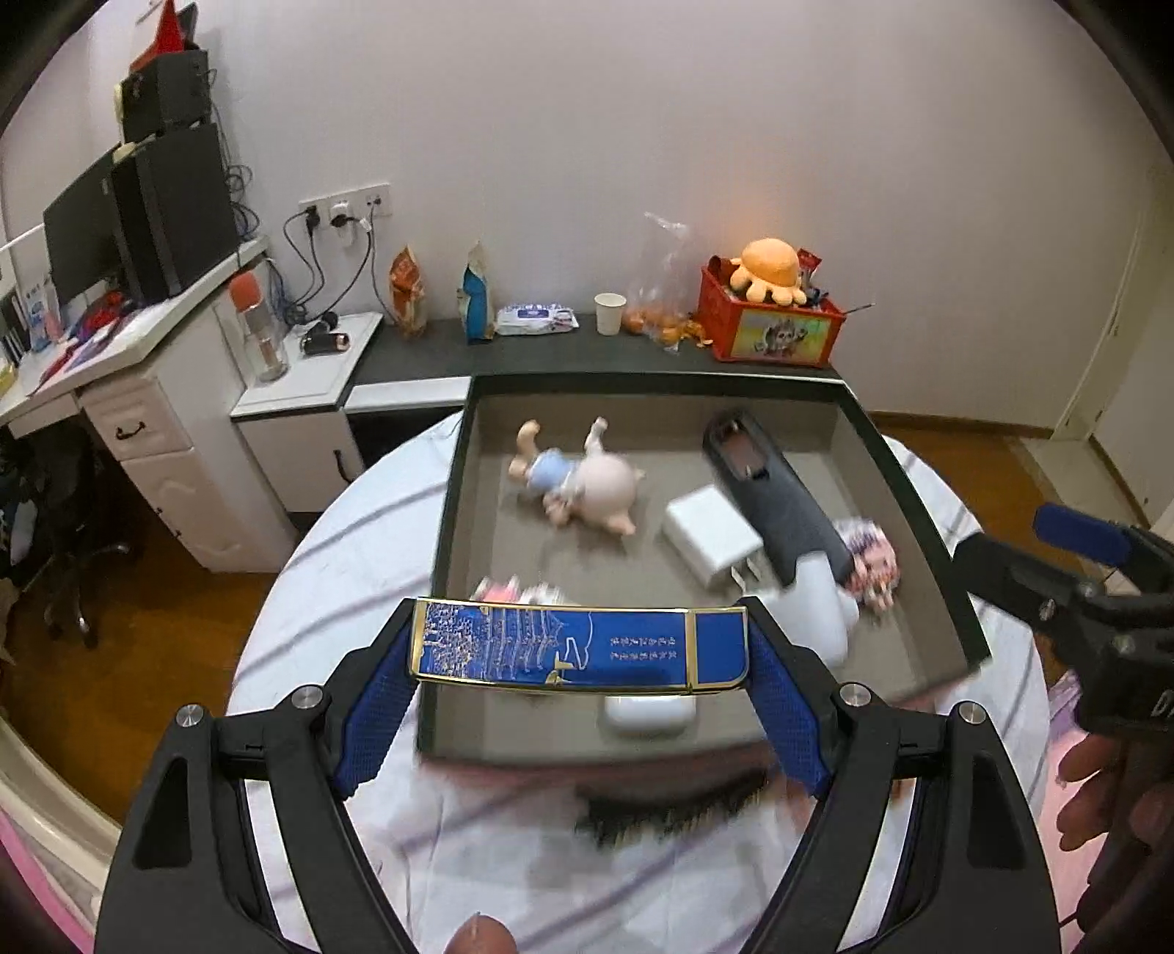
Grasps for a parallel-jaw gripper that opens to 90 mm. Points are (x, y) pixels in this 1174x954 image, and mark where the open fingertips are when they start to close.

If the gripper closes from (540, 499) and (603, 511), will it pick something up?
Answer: No

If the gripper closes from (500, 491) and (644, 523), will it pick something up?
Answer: Yes

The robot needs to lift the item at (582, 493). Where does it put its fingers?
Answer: [[551, 530], [605, 440]]

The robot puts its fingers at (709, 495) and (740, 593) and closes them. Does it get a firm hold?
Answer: Yes

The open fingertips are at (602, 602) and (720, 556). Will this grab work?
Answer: No

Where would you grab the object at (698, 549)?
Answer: [[676, 496], [743, 595]]

